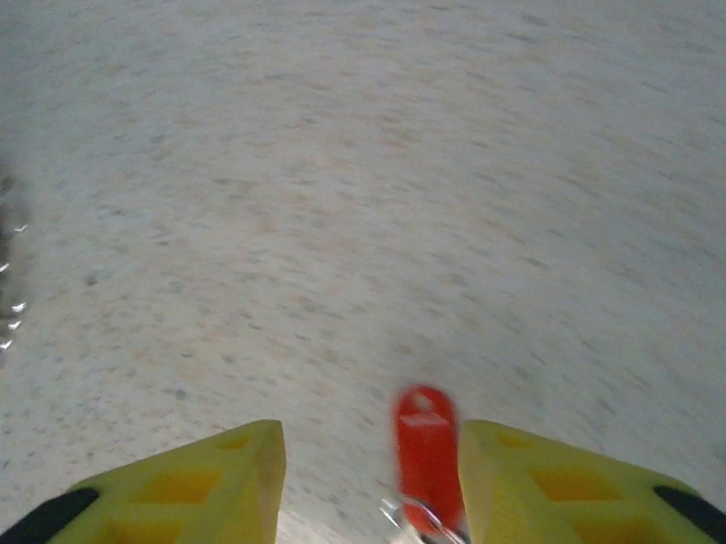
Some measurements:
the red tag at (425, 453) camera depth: 15.4 centimetres
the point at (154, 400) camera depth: 18.8 centimetres
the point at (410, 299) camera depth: 16.7 centimetres
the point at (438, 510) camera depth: 14.8 centimetres
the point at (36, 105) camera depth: 23.1 centimetres
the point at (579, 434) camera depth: 14.6 centimetres
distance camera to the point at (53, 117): 22.6 centimetres
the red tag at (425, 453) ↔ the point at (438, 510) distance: 1.8 centimetres
